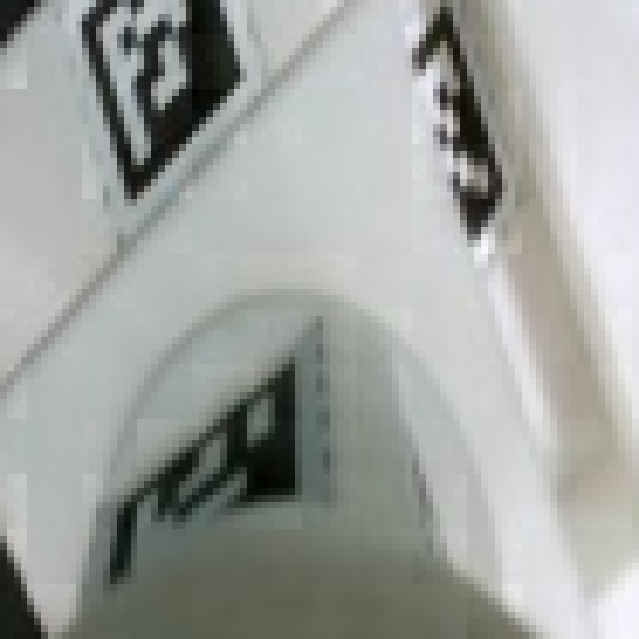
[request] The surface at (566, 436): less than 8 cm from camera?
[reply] No.
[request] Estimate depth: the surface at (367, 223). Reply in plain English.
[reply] It's about 12.2 cm away.
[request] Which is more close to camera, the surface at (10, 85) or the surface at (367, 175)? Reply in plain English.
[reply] The surface at (367, 175).
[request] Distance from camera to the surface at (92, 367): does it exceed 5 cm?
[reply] Yes.
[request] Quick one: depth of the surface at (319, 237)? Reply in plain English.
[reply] 12.1 cm or so.
